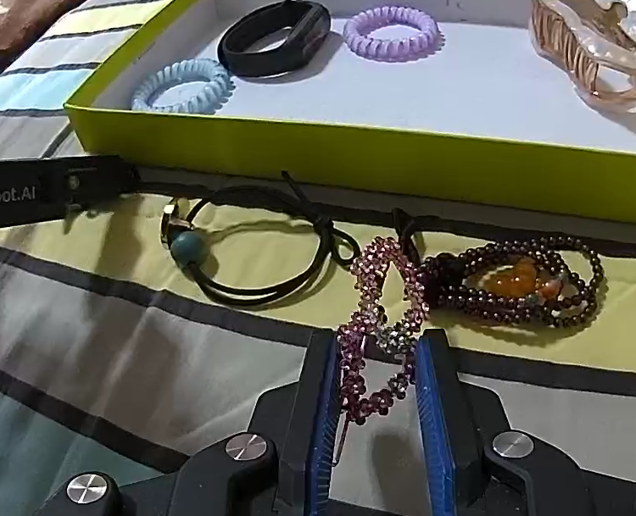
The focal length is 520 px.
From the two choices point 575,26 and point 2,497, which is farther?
point 575,26

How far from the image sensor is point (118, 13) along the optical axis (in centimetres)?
38.0

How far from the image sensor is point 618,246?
161 mm

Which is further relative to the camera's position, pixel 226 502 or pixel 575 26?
pixel 575 26

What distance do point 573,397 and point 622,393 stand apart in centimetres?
1.5

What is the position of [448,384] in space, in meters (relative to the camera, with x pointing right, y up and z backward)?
(0.025, -0.025, -0.097)

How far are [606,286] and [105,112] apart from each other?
0.208 m

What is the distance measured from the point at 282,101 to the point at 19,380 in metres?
0.170

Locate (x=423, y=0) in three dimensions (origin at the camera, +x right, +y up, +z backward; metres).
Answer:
(0.058, 0.147, -0.269)

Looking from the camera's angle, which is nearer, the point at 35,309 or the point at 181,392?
the point at 181,392

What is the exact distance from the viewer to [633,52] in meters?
0.178

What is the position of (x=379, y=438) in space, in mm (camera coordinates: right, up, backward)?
(16, -50, -138)

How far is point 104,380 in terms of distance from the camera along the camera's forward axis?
16.5 cm

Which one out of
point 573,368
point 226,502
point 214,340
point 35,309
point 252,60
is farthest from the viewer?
point 252,60

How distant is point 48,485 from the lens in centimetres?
14.2

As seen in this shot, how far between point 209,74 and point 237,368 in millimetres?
169

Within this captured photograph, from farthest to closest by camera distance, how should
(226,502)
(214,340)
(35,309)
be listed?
(35,309) > (214,340) > (226,502)

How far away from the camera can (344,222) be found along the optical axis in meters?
0.190

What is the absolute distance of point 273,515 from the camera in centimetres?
7.0

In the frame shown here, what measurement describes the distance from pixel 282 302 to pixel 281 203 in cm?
4.5

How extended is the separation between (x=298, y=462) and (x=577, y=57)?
207 mm

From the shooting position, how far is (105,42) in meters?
0.339

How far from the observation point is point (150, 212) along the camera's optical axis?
0.694 ft
